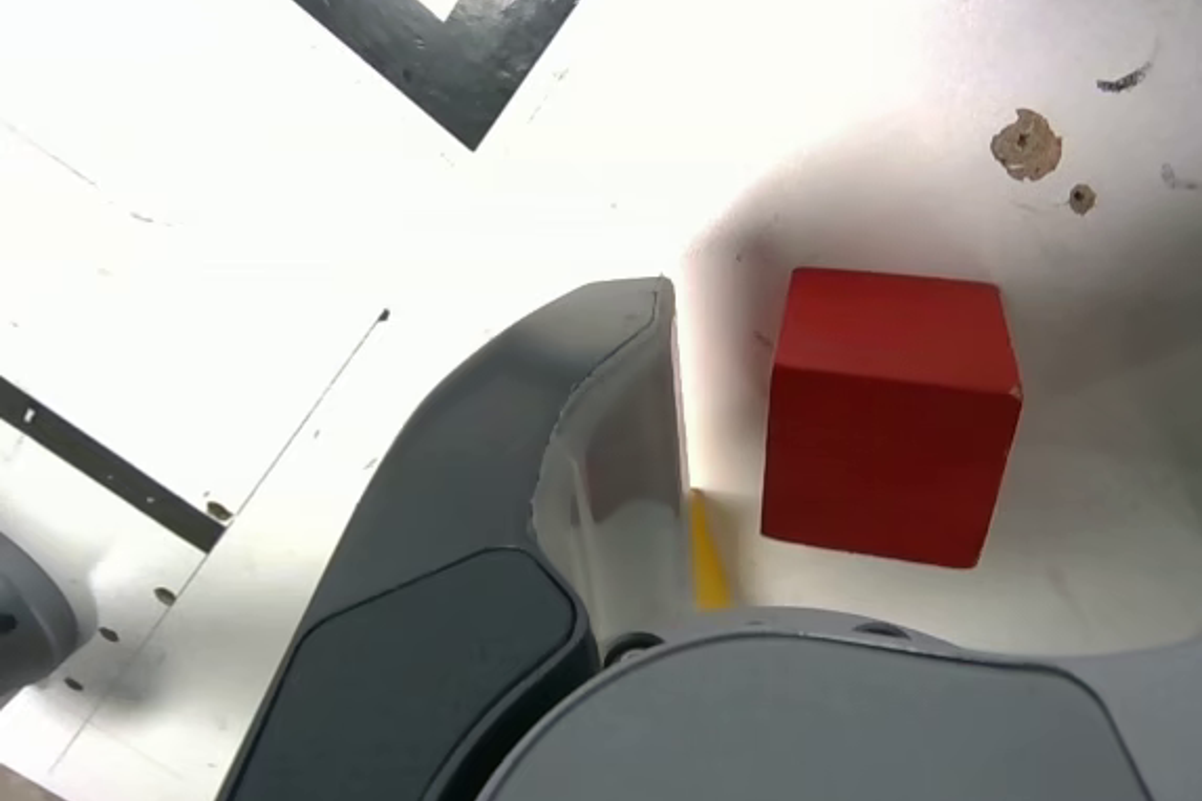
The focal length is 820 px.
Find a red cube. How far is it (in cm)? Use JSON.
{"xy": [890, 414], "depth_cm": 13.6}
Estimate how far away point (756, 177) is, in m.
0.161
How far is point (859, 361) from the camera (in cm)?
13.8
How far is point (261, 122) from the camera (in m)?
0.180
